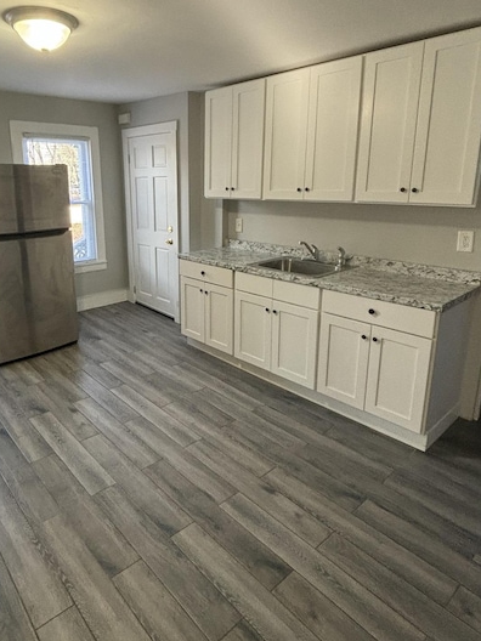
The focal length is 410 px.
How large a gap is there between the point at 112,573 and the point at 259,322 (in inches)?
74.8

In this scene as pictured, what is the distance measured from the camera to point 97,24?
1.99m

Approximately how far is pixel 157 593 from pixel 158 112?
13.0 ft

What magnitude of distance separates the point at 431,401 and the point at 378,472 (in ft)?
1.69

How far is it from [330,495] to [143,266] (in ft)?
10.9

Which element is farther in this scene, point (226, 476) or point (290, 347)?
point (290, 347)

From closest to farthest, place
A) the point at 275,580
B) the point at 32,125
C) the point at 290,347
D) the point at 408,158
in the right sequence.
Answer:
the point at 275,580 < the point at 408,158 < the point at 290,347 < the point at 32,125

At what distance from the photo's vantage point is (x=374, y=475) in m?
2.44

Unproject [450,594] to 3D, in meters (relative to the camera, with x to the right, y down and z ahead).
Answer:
(0.76, 1.01, 1.84)

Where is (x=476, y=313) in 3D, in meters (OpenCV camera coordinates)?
(1.40, -0.08, 2.78)

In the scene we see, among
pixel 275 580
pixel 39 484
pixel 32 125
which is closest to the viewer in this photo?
pixel 275 580

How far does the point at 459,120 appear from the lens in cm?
234

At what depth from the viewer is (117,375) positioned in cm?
327

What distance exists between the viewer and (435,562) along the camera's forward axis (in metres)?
1.96

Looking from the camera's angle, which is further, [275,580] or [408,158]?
[408,158]

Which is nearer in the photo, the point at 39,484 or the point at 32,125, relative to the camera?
the point at 39,484

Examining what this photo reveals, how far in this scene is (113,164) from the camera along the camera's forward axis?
4.51m

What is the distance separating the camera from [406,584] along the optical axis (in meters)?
1.85

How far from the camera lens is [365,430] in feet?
9.28

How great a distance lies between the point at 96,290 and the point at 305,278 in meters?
2.95

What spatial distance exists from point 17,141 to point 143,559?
378 cm

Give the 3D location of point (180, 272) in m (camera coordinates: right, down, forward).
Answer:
(-0.58, -0.47, 3.70)

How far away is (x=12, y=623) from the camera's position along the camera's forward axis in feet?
4.96
